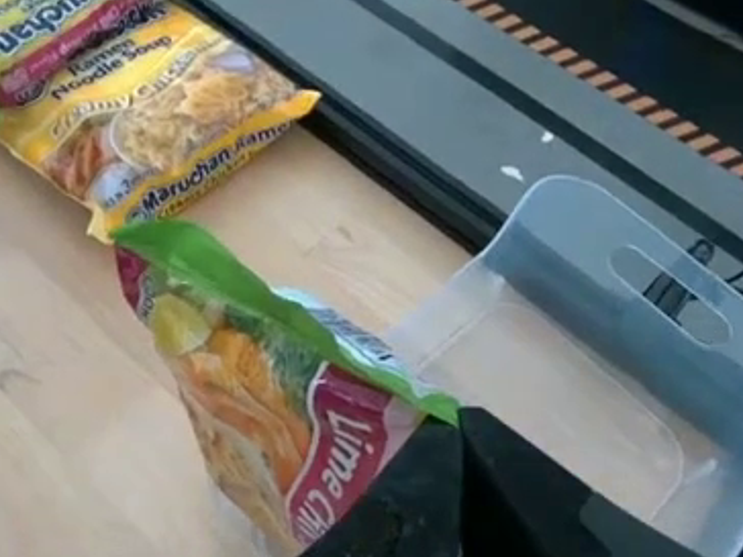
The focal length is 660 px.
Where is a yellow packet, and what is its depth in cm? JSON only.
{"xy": [164, 105], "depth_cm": 31.7}
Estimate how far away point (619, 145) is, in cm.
166.5
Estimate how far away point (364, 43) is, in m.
1.740
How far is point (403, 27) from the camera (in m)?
1.797
